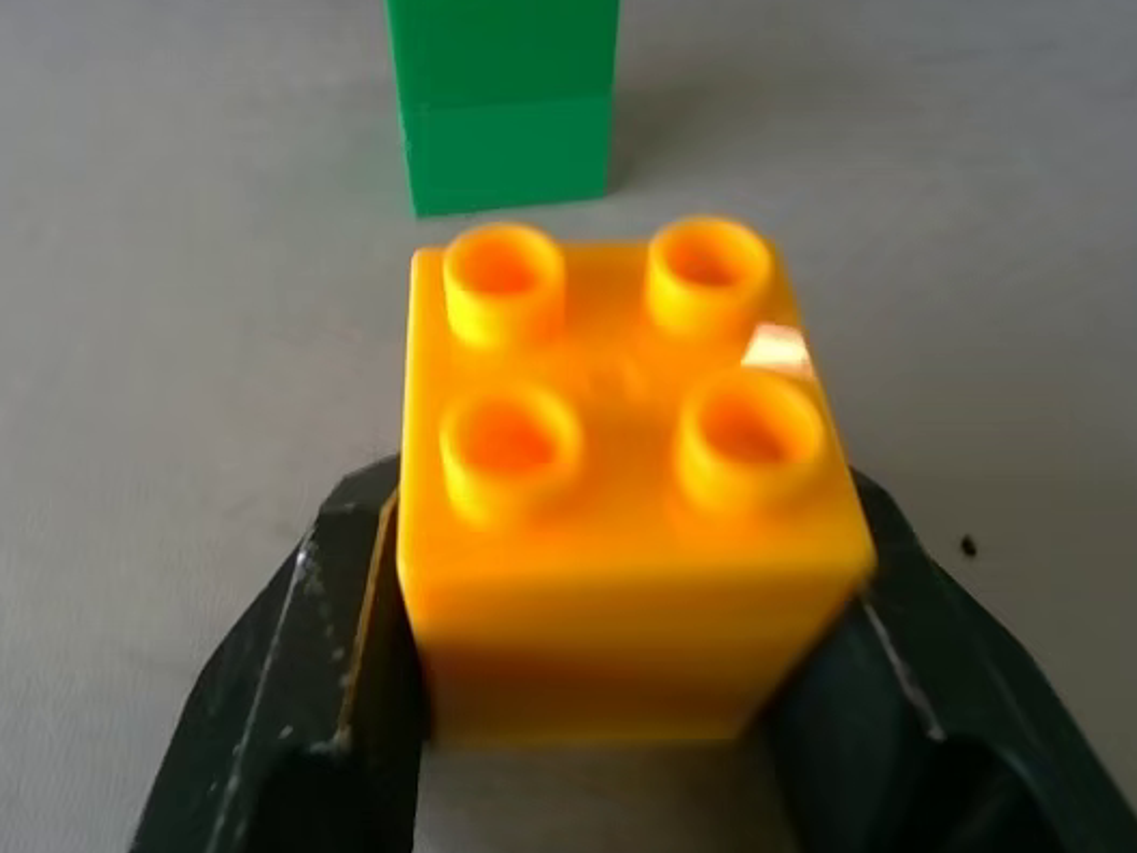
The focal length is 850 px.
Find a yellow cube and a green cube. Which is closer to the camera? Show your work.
Yellow cube: pixel (619, 494), depth ~ 6.4 cm
Green cube: pixel (500, 63), depth ~ 11.7 cm
Compare the depths: 6.4 < 11.7
Answer: yellow cube
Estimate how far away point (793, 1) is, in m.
0.17
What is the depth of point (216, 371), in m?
0.12
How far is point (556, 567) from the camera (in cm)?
6.1
